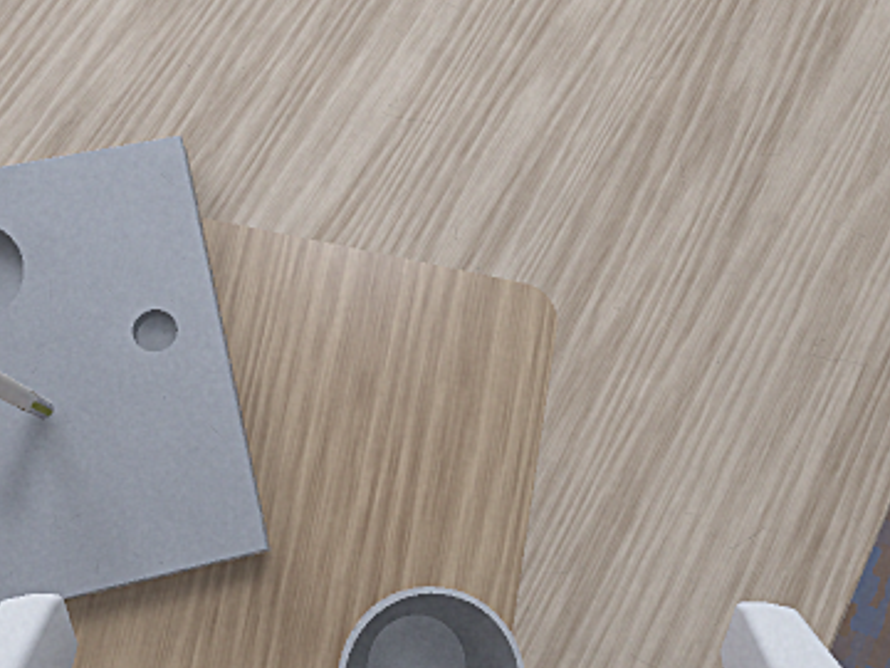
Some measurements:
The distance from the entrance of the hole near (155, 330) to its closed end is 0.6 centimetres.
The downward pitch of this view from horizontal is 73°.
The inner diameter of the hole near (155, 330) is 1.3 centimetres.
